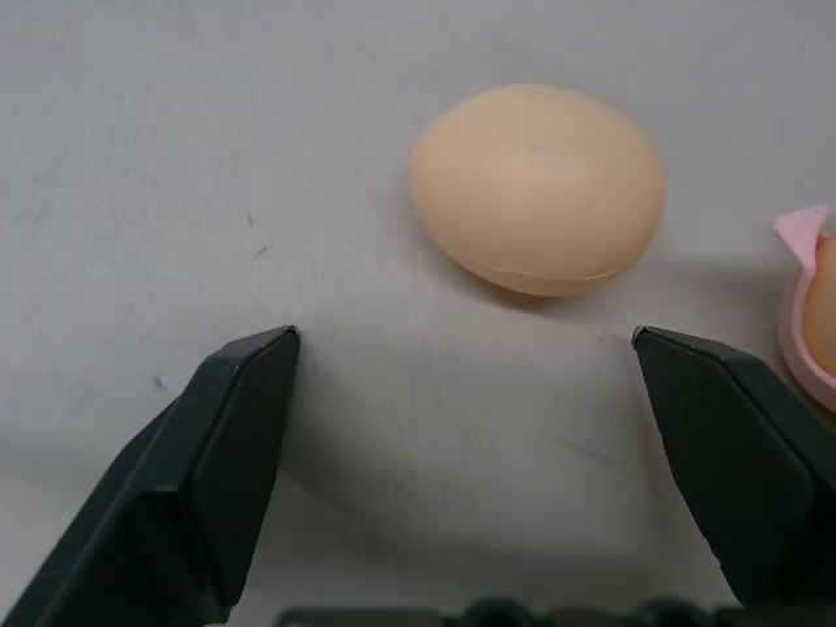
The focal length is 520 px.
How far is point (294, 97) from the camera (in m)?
0.13
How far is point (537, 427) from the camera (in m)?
0.10
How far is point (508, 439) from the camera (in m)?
0.10
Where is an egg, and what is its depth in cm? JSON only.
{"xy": [538, 182], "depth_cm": 9.5}
